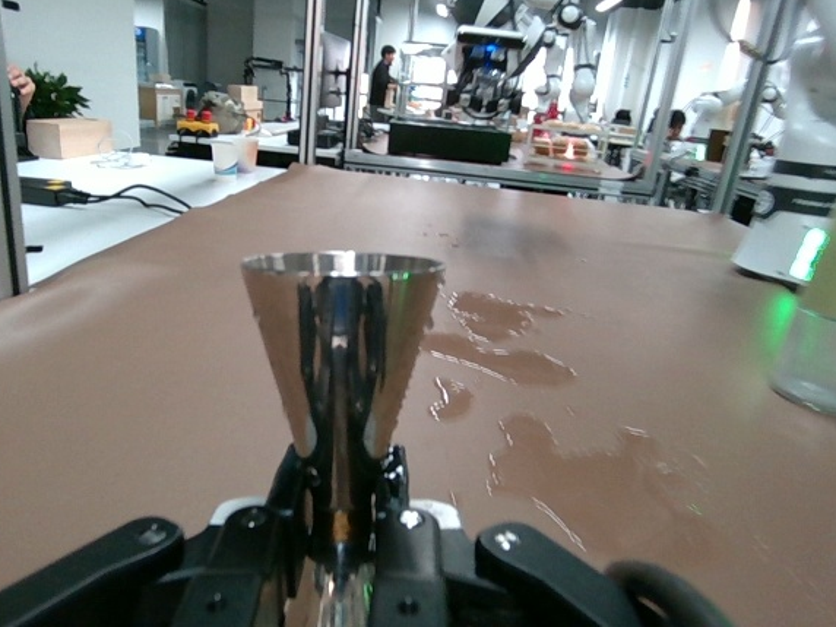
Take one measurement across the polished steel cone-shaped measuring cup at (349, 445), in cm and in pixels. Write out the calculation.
Physical size ≈ 6.7 cm
Opposite edges: (342, 251), (353, 554)
Size in pixels = sqrt((353 - 342)^2 + (554 - 251)^2) = 303 px
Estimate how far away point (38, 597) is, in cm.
9.3
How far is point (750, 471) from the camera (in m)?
0.403
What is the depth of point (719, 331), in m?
0.675
